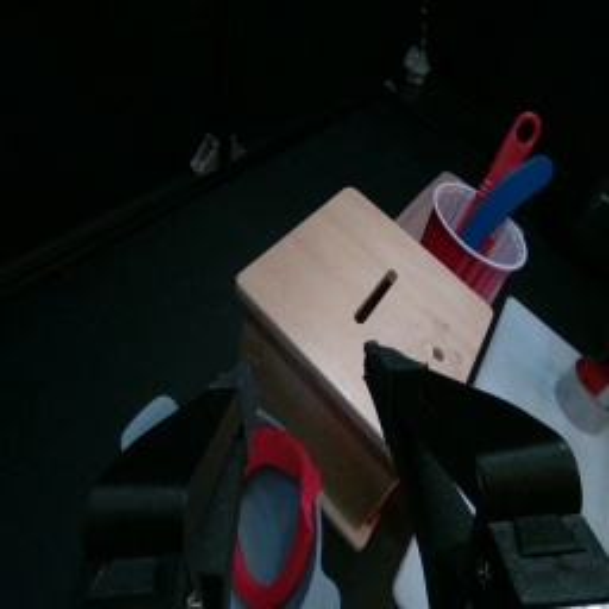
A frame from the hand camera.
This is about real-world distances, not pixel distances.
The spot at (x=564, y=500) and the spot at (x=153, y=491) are 8.0cm apart.
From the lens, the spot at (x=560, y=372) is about 42.8cm away.
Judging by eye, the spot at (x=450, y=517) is 10.5cm from the camera.
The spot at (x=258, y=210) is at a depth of 52.1cm.
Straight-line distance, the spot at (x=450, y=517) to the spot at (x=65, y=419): 34.5cm.
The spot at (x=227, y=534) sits 10.5cm from the camera.
